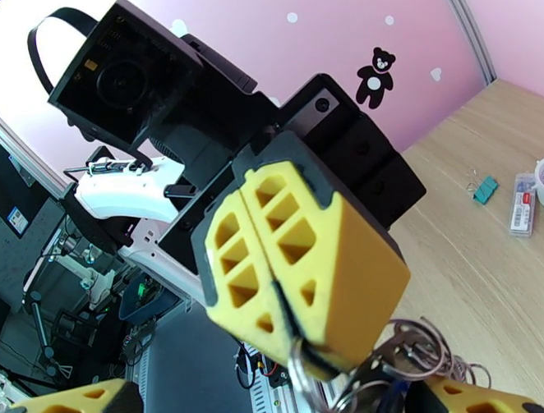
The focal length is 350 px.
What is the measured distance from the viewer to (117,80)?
9.8 centimetres

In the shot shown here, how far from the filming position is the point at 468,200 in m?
0.545

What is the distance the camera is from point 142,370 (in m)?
0.805

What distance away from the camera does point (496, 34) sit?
608 millimetres

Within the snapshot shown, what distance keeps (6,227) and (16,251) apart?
0.923 feet

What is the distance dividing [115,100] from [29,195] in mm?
918

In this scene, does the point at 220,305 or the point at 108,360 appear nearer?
the point at 220,305

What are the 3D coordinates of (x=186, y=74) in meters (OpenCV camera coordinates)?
(-0.028, -0.045, 0.107)

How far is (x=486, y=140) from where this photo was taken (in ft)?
1.976

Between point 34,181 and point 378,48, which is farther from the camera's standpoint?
point 34,181

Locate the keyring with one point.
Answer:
(403, 355)

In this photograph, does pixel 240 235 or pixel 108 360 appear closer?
pixel 240 235

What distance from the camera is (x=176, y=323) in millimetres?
863

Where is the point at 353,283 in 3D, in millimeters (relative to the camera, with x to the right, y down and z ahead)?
(18, 17, 74)

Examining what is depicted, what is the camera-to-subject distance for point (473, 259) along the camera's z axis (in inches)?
18.30

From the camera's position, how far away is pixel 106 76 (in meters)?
0.096

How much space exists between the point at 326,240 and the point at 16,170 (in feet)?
3.209

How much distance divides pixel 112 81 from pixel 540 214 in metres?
0.581
